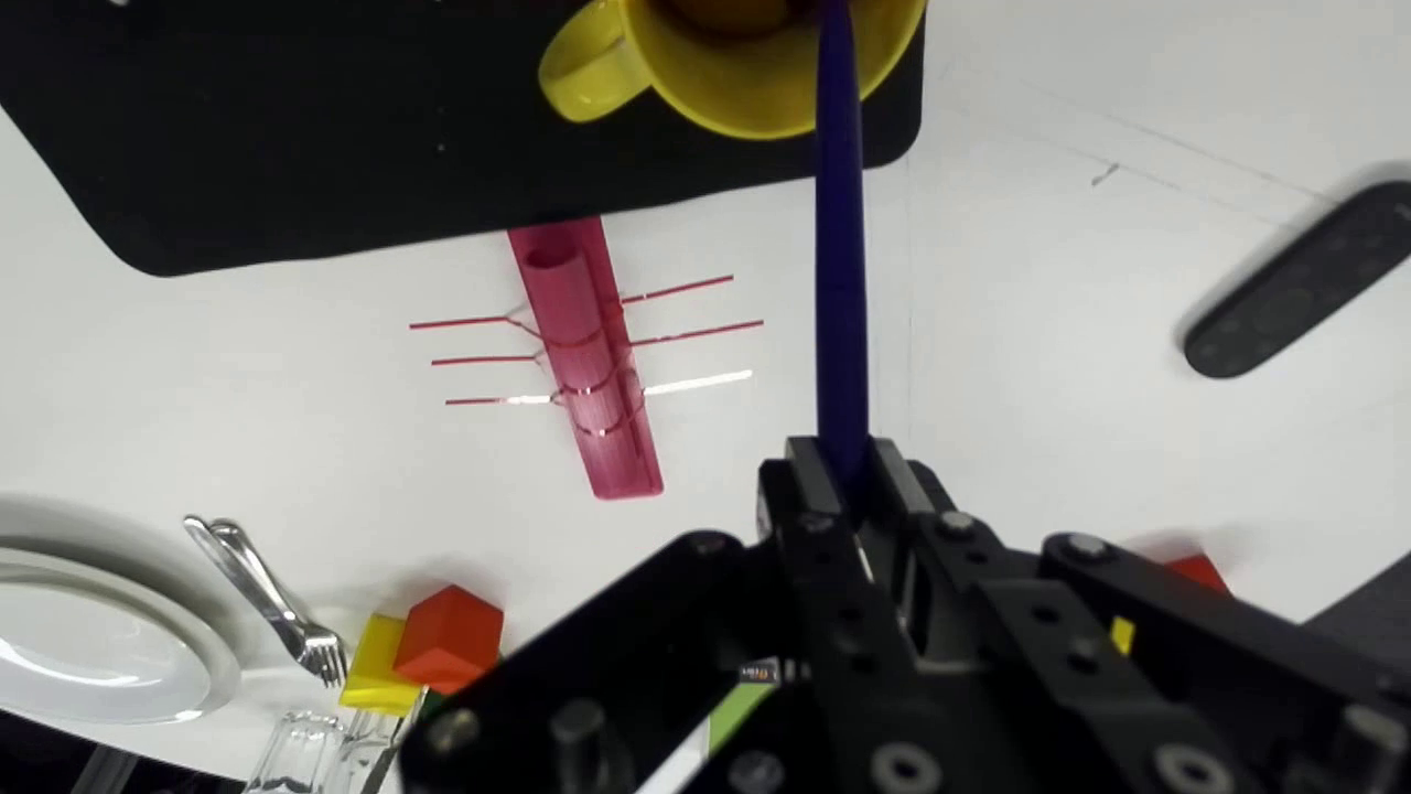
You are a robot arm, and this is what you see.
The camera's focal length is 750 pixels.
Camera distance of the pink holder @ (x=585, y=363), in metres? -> Around 0.370 m.
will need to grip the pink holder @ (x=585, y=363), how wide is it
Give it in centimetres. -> Around 4.4 cm.
